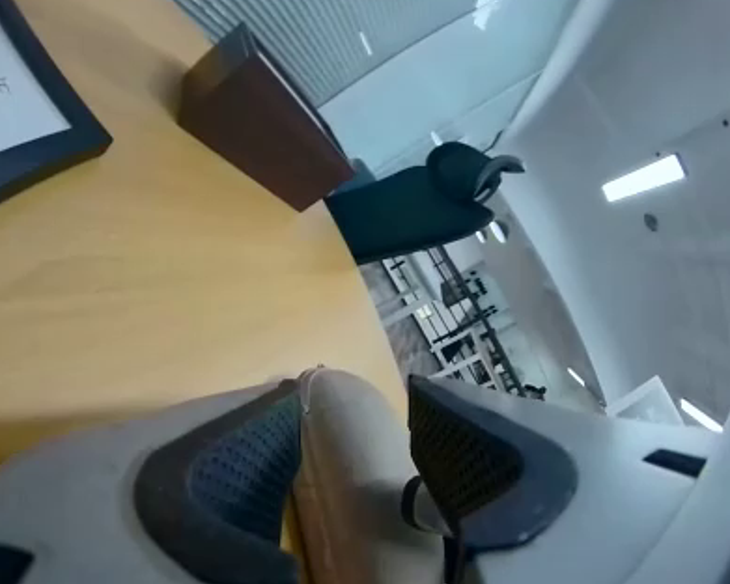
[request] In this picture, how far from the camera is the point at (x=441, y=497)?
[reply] The depth is 3.6 in.
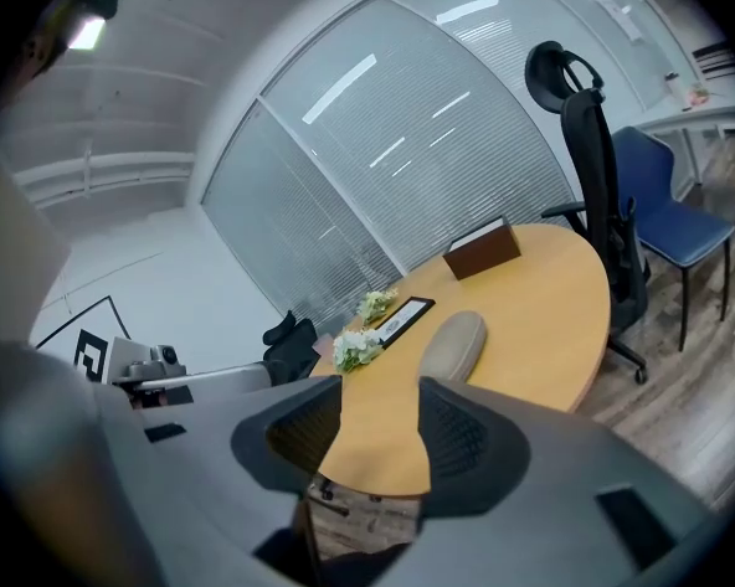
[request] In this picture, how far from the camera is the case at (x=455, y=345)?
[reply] The depth is 10.1 in.
